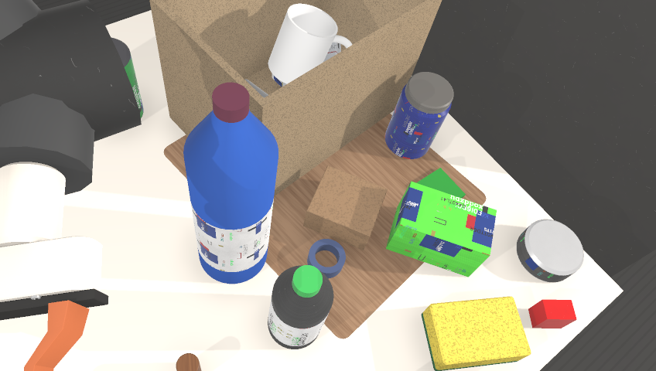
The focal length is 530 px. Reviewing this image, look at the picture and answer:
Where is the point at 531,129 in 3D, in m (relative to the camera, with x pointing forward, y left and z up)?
(1.081, -0.416, 0.114)

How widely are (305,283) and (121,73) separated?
0.268 meters

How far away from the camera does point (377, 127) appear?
83.6cm

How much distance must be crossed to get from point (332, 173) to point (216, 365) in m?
0.286

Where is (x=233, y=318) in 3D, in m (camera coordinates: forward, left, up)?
(0.649, 0.116, -0.163)

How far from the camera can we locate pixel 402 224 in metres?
0.666

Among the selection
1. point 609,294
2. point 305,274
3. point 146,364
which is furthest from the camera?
point 609,294

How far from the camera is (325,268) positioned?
0.680m

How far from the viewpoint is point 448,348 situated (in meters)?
0.629

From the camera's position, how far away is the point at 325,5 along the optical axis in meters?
0.846

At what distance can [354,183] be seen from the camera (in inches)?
28.44

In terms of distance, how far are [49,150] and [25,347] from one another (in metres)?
0.374

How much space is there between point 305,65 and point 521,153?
2.064 ft

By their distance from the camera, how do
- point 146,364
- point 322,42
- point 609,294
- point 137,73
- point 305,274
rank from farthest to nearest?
point 137,73
point 609,294
point 322,42
point 146,364
point 305,274

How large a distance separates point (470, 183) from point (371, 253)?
0.665 ft

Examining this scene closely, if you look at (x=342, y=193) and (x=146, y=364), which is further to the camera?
(x=342, y=193)

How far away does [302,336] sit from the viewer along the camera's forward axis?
1.945 ft

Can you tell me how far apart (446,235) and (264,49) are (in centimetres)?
40.3

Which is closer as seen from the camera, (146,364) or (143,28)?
(146,364)

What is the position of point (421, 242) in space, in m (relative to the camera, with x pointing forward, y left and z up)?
(0.684, -0.121, -0.073)

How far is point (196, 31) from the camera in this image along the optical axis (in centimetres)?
68.5

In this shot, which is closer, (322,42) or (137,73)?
(322,42)

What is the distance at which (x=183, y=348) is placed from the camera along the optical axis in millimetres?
623
